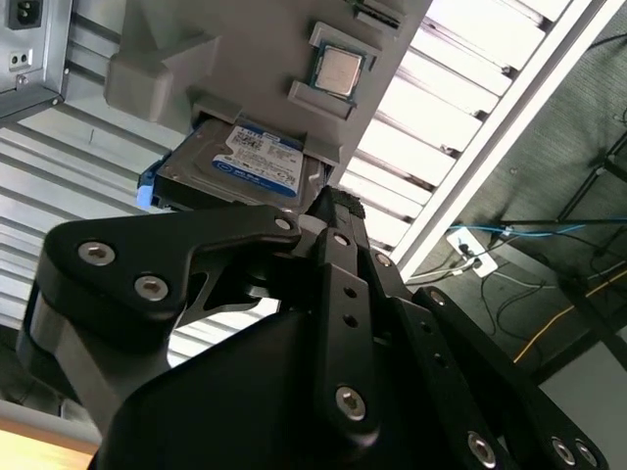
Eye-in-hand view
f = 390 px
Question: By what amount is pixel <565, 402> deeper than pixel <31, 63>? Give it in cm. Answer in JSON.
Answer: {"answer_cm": 125.7}

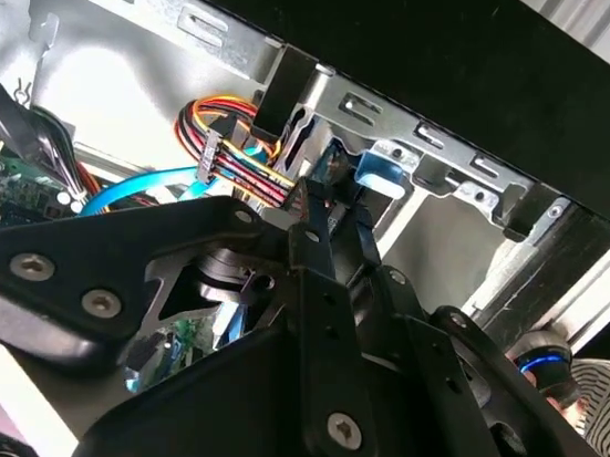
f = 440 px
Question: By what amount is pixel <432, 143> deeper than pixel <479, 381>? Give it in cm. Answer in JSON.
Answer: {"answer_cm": 2.9}

